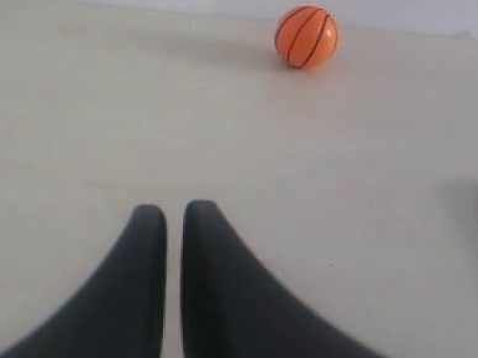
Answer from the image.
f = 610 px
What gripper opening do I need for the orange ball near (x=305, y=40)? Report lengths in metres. Probably around 0.058 m.
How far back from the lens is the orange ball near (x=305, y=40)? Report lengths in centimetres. 58.0 cm.
